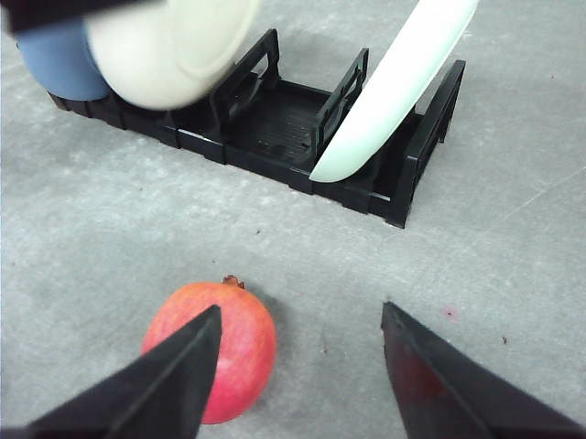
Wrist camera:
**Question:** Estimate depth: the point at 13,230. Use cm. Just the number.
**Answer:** 36.0

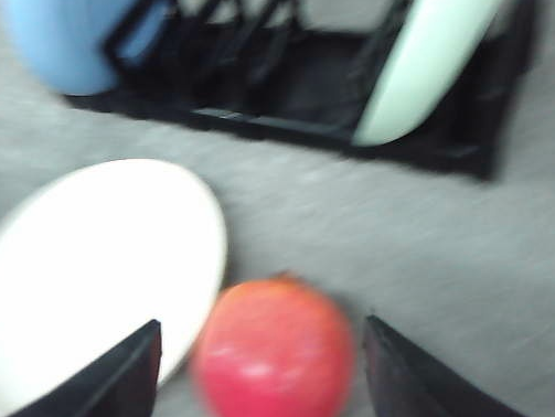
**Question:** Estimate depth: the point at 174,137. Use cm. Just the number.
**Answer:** 42.0

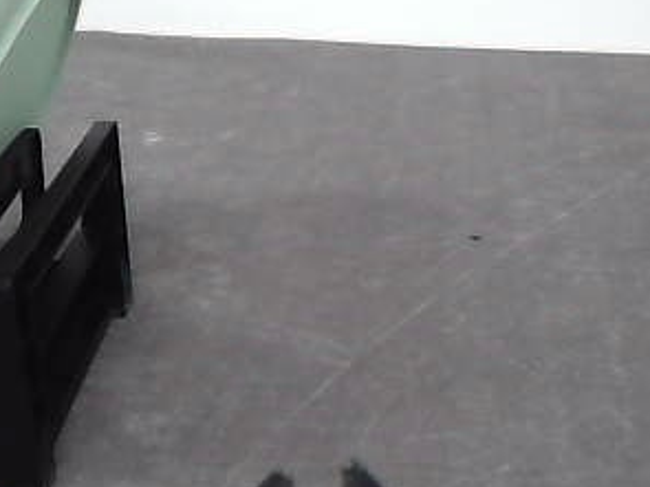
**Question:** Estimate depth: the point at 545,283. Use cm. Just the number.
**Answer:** 42.5

